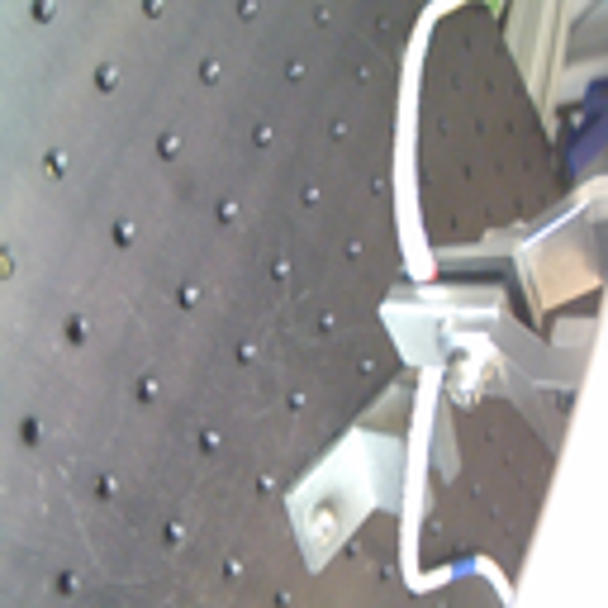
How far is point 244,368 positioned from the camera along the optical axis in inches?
6.25

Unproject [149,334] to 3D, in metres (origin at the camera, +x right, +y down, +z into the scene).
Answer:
(-0.043, 0.007, 0.139)

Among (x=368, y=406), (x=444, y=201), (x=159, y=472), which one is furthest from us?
(x=444, y=201)

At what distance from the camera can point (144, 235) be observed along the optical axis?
0.138m

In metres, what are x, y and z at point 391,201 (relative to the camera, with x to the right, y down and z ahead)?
(0.038, -0.031, 0.202)

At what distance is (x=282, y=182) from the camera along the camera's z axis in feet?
0.552

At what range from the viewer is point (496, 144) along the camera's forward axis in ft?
0.840

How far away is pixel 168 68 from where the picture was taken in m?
0.142

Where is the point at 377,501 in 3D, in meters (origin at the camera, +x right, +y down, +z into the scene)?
(0.031, 0.059, 0.189)

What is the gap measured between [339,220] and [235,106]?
0.169 ft

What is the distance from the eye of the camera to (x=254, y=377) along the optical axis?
6.34 inches

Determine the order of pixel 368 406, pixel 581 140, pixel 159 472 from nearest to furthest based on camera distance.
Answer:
pixel 159 472
pixel 368 406
pixel 581 140

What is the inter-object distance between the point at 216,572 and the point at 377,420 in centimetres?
7.3

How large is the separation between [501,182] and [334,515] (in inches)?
6.57

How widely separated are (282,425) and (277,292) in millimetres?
34

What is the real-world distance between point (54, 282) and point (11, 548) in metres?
0.055

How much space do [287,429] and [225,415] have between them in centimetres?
2.5

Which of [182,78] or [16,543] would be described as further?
[182,78]

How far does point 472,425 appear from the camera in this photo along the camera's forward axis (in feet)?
0.781

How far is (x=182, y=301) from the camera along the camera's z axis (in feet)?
0.483

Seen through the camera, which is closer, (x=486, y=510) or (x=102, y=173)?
(x=102, y=173)

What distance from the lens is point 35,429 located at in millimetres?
120

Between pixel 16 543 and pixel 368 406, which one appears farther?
pixel 368 406
